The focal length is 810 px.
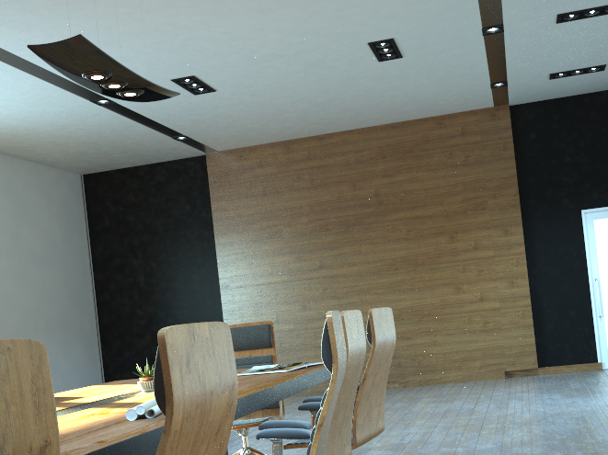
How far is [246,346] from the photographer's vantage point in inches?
244

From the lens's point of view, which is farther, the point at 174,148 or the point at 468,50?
the point at 174,148

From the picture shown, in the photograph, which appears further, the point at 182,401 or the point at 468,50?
the point at 468,50

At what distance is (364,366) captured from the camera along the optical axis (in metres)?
11.4

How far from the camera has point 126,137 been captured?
10876 mm

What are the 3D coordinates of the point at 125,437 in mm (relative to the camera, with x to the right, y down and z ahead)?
(-558, 654, 2509)

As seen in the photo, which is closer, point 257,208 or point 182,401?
point 182,401

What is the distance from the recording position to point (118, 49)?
7.62 meters

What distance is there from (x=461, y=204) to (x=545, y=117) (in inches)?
63.9

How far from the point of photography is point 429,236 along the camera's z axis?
1136cm

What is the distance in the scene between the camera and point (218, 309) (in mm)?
12183

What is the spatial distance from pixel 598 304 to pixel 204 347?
978cm

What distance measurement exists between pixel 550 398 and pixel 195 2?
5215 millimetres

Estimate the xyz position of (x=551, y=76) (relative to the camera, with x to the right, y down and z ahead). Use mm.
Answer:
(2999, -1817, 10021)

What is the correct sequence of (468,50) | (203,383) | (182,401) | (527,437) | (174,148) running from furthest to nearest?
(174,148) → (468,50) → (527,437) → (203,383) → (182,401)

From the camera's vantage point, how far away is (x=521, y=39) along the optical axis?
27.9 ft

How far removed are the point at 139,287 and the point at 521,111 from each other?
618cm

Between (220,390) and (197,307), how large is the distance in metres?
10.4

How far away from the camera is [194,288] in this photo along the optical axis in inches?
485

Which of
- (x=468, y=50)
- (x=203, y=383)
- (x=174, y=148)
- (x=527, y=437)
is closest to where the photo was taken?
(x=203, y=383)

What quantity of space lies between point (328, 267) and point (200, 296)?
2.05 m

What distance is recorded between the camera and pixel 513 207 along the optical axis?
11089 mm

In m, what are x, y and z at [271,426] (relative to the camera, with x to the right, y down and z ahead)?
(-0.14, 0.84, 3.39)
